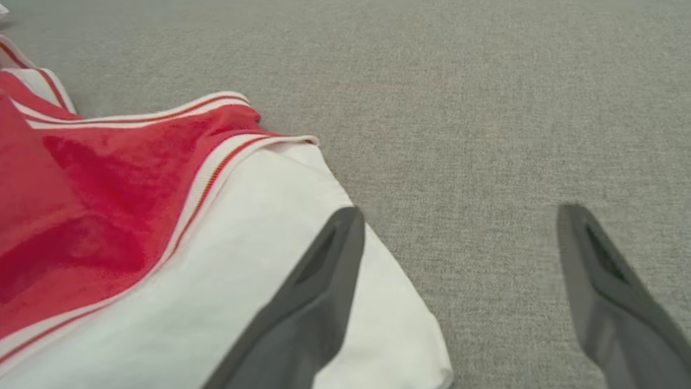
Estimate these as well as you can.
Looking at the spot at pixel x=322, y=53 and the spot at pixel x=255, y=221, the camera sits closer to the spot at pixel x=255, y=221.
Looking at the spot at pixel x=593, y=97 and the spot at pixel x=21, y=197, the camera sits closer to the spot at pixel x=21, y=197.
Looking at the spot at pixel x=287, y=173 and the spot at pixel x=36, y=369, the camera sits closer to the spot at pixel x=36, y=369.
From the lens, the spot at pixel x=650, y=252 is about 16.6 centimetres away.
